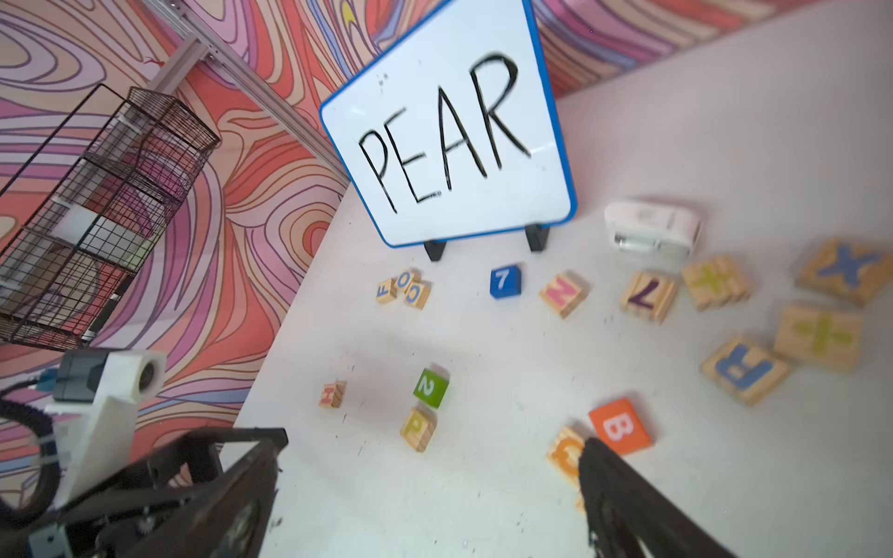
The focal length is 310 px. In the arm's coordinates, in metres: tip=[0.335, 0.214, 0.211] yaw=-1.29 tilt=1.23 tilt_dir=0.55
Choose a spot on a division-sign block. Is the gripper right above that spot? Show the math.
Division-sign block: at (563, 293)
Spot straight below the gripper: (599, 511)
Gap right in the picture ≈ 0.019 m (measured in the arm's xy plane; from this camera angle, the point appears left of the landing spot)
Gap up in the picture ≈ 0.158 m
Picture right, in the arm's axes = (cos(yaw), sin(yaw)) = (cos(-1.29), sin(-1.29)) = (0.277, -0.961)
Picture up, in the arm's axes = (-sin(yaw), cos(yaw)) = (0.961, 0.277)
Move = gap right × picture right + gap up × picture up = 0.019 × (0.277, -0.961) + 0.158 × (0.961, 0.277) = (0.157, 0.026) m
New position = tip + move = (0.335, 0.214) + (0.157, 0.026) = (0.492, 0.240) m
Distance to move = √(0.157² + 0.026²) = 0.159 m
Lined up (within 0.02 m)? 0.159 ≥ 0.02, so no
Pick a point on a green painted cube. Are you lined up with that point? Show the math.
Green painted cube: at (432, 384)
Spot straight below the gripper: (599, 511)
Gap right in the picture ≈ -0.137 m
Gap up in the picture ≈ 0.110 m
Picture right, in the arm's axes = (cos(yaw), sin(yaw)) = (cos(-1.29), sin(-1.29)) = (0.277, -0.961)
Picture up, in the arm's axes = (-sin(yaw), cos(yaw)) = (0.961, 0.277)
Move = gap right × picture right + gap up × picture up = -0.137 × (0.277, -0.961) + 0.110 × (0.961, 0.277) = (0.068, 0.162) m
New position = tip + move = (0.335, 0.214) + (0.068, 0.162) = (0.403, 0.376) m
Distance to move = √(0.068² + 0.162²) = 0.176 m
Lined up (within 0.02 m)? 0.176 ≥ 0.02, so no
